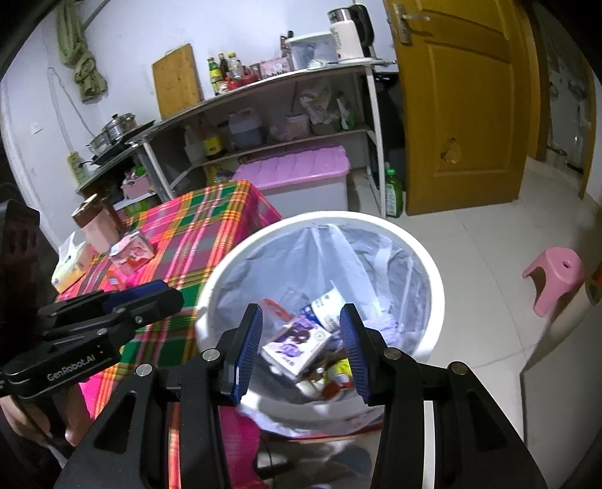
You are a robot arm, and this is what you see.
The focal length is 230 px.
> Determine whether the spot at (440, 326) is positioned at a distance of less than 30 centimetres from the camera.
yes
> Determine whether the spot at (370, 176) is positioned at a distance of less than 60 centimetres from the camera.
no
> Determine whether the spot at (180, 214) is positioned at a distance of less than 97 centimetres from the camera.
yes
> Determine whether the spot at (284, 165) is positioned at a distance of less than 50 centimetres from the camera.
no
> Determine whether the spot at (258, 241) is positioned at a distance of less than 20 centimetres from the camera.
no
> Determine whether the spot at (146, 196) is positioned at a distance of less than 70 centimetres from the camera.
no
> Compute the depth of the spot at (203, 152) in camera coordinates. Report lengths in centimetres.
114.8 centimetres
